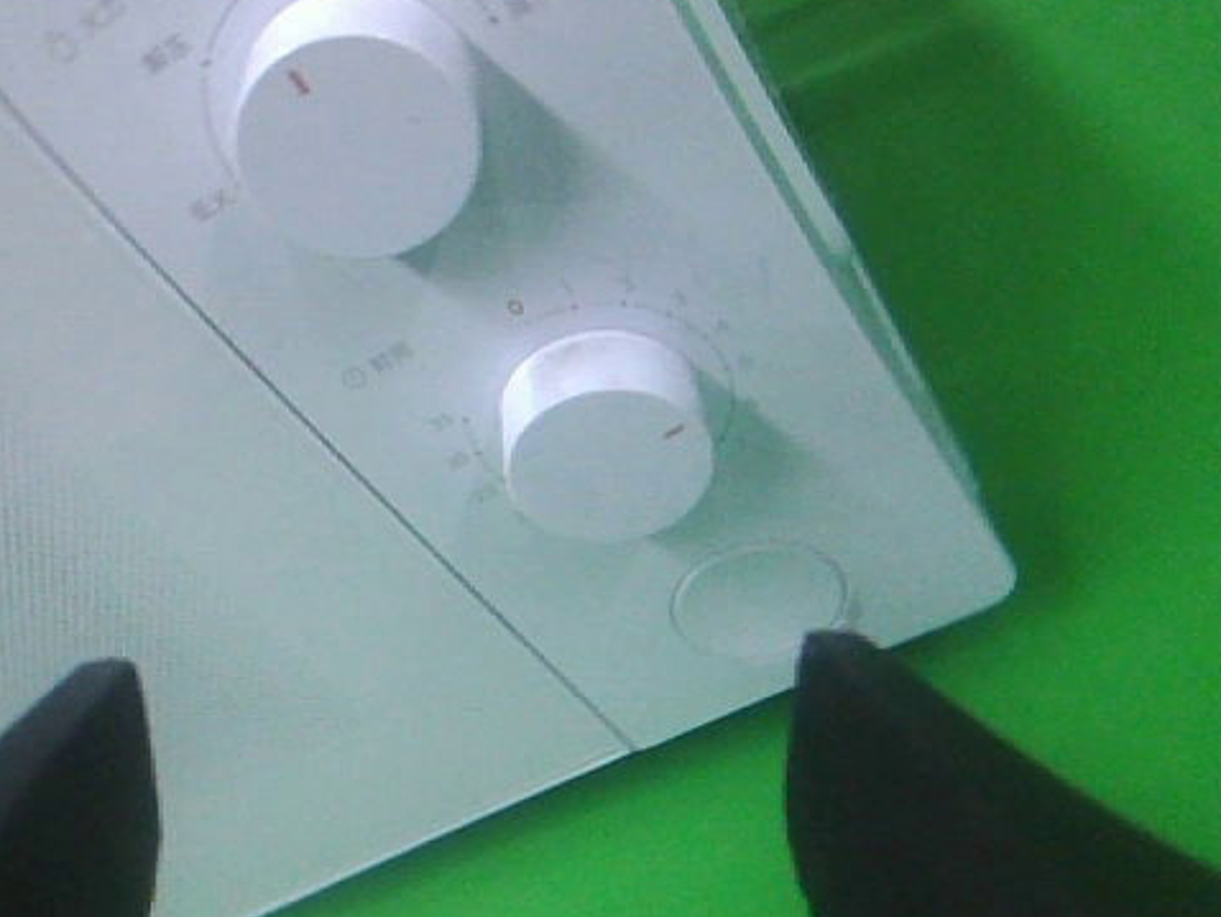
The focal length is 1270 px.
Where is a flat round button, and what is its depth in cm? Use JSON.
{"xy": [762, 596], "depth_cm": 25.8}
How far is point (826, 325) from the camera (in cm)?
22.0
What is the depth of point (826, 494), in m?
0.243
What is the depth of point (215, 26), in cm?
18.8
